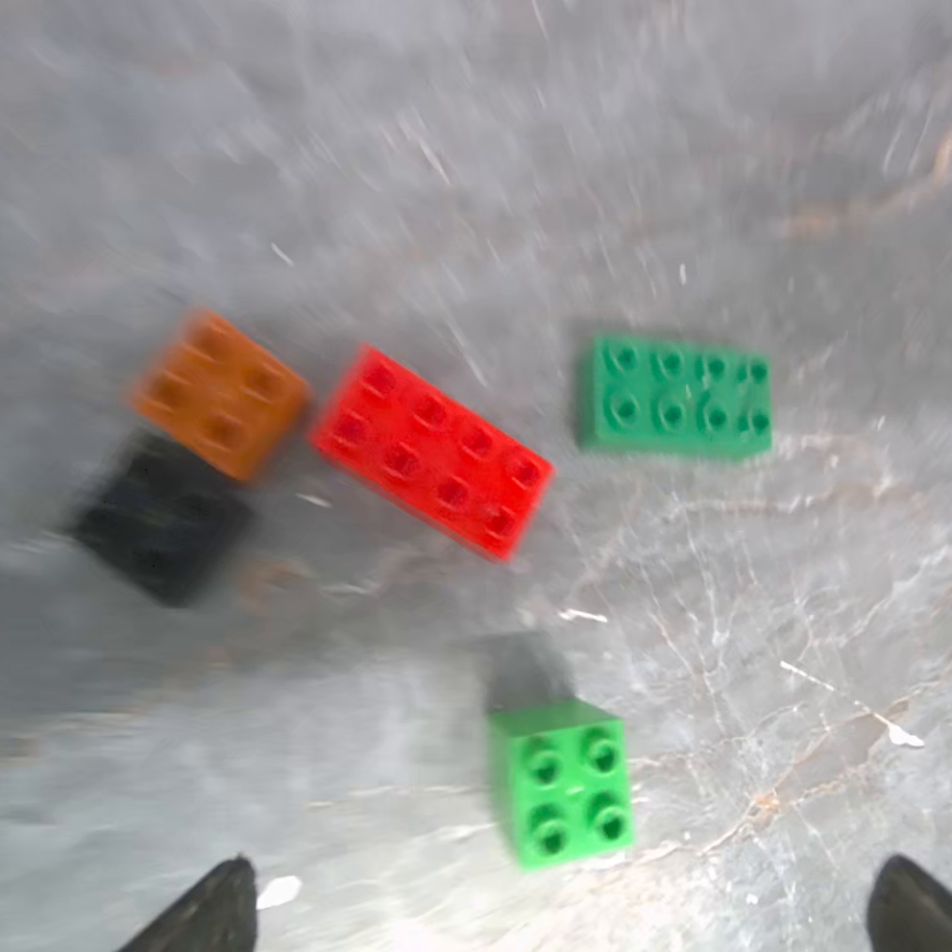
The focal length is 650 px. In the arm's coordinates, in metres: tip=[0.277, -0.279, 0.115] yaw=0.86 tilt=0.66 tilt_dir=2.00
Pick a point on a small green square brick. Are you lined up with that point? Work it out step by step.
Small green square brick: at (560, 782)
Spot straight below the gripper: (447, 740)
Offset right in the image ≈ 0.023 m
Offset up in the image ≈ -0.004 m
Image right, in the arm's axes = (cos(yaw), sin(yaw)) = (cos(0.86), sin(0.86)) = (0.652, 0.758)
Image up, in the arm's axes = (-sin(yaw), cos(yaw)) = (-0.758, 0.652)
Move = offset right × image right + offset up × image up = 0.023 × (0.652, 0.758) + (-0.004) × (-0.758, 0.652) = (0.018, 0.015) m
Goal = tip + move = (0.277, -0.279) + (0.018, 0.015) = (0.295, -0.264) m
Distance to move = √(0.018² + 0.015²) = 0.023 m
Lined up (within 0.02 m)? 0.023 ≥ 0.02, so no
